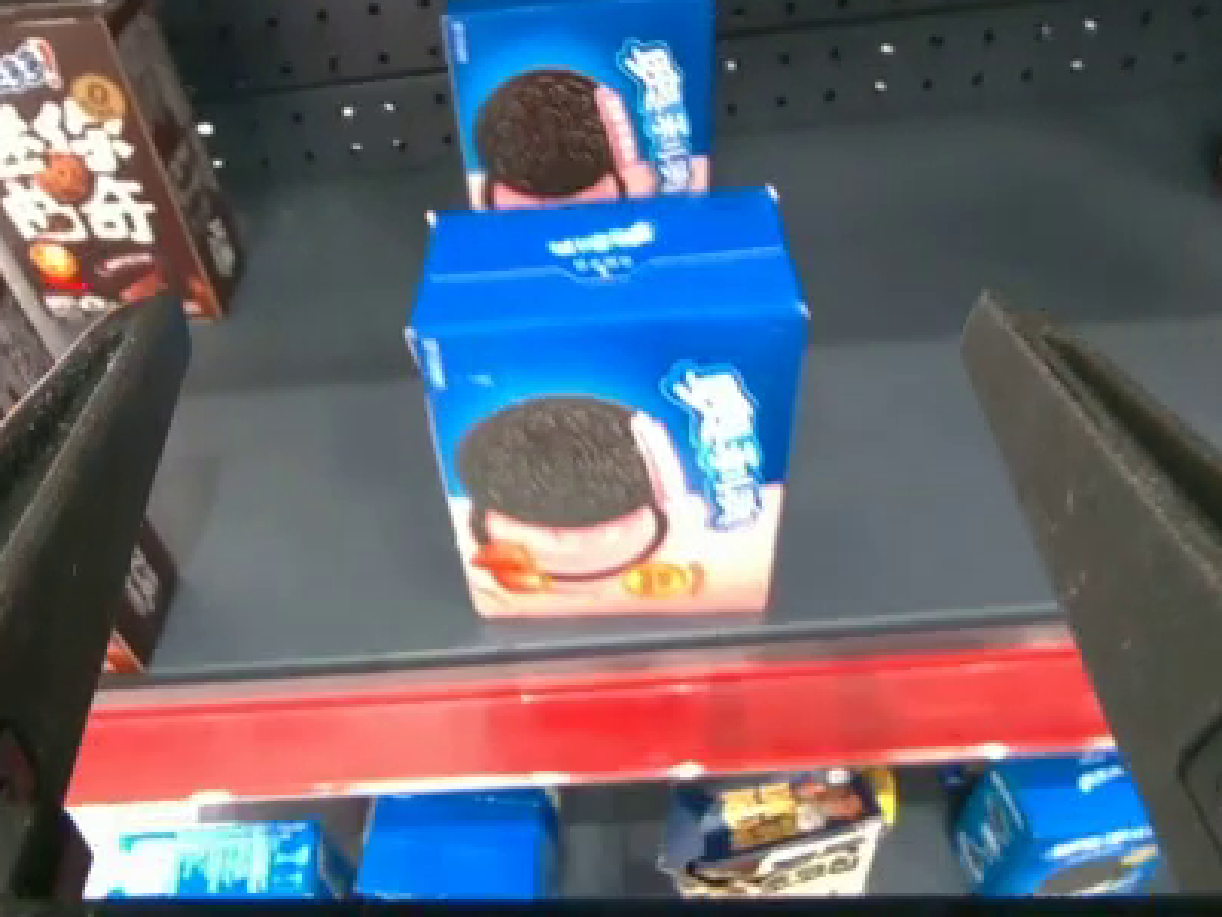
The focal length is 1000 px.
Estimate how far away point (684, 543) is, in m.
0.297
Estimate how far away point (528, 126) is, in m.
0.391
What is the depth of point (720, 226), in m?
0.244
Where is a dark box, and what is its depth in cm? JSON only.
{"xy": [41, 68], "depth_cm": 39.5}
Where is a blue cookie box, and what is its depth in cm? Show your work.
Position in the image: (553, 13)
Edges: (449, 68), (714, 68)
Size in pixels = 714 - 449 = 265 px
Actual size ~ 9.9 cm
Distance from the camera = focal length * actual size / size in pixels = 1000 * 9.9 / 265 = 37.4 cm
